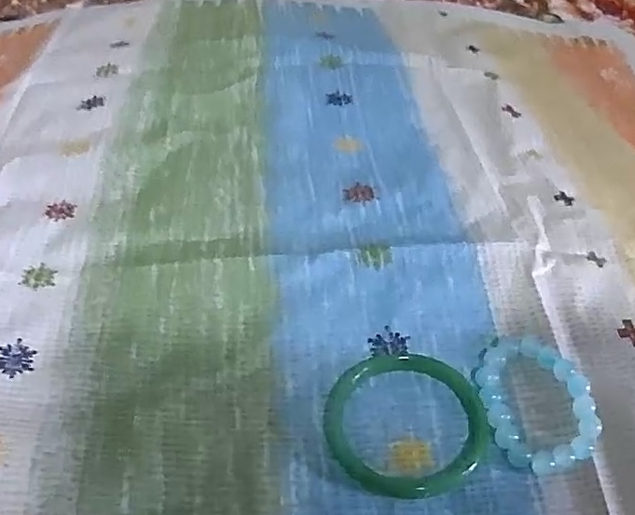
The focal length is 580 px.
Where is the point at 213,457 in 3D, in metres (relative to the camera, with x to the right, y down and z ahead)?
(-0.045, 0.083, 0.228)

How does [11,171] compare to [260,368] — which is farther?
[11,171]

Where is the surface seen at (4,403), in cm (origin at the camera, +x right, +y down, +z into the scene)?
(-14.8, 6.1, 23.5)

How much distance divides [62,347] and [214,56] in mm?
310

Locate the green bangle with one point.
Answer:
(403, 426)

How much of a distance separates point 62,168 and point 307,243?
0.180m

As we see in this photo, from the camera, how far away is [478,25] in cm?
59.2

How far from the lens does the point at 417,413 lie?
9.93 inches

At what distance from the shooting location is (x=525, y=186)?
37.5cm

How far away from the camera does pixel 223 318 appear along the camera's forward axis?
0.284 m

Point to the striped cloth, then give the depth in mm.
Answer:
(178, 232), 325 mm

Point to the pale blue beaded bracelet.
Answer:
[538,407]

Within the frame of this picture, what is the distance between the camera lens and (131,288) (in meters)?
0.294

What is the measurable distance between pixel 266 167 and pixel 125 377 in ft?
0.566

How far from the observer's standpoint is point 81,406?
23.9cm

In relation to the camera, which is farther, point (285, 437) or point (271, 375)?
point (271, 375)

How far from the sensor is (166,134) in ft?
1.285

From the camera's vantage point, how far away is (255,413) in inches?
9.70

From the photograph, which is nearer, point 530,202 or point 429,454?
point 429,454

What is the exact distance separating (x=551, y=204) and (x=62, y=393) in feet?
1.039
